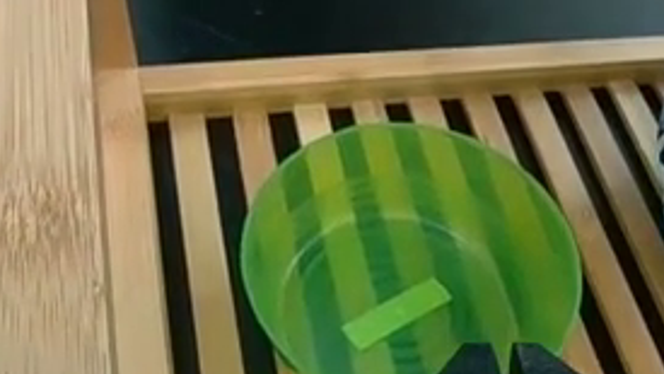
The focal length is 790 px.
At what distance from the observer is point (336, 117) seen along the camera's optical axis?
0.369 m

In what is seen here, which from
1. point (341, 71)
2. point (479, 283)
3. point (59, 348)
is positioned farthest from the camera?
point (341, 71)

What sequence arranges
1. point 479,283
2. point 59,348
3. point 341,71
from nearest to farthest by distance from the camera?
point 59,348 < point 479,283 < point 341,71

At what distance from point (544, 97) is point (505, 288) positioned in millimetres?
119

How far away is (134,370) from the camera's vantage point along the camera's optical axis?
0.850 ft

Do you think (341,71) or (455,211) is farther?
(341,71)

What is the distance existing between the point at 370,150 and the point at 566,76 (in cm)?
13.2

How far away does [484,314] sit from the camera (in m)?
0.300

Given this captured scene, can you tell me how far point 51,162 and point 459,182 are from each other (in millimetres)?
201

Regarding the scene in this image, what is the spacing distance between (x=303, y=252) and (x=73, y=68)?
175 mm

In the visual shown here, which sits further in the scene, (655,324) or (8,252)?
(655,324)

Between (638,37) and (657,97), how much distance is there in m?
0.047

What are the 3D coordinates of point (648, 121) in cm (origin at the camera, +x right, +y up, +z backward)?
(15.7, 3.3, -37.7)

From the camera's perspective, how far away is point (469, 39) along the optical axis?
0.412 meters

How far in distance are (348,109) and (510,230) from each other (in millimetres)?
105

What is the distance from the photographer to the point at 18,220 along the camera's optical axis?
0.418 feet

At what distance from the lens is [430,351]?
0.947 feet

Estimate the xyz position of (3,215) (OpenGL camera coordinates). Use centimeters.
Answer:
(-4.9, -0.5, -12.8)

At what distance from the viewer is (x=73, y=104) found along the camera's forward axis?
0.143 meters

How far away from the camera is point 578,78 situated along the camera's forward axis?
387 mm

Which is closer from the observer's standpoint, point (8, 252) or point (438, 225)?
point (8, 252)

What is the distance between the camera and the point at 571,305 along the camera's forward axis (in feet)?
0.857

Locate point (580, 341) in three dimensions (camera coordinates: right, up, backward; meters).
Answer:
(0.099, -0.061, -0.299)
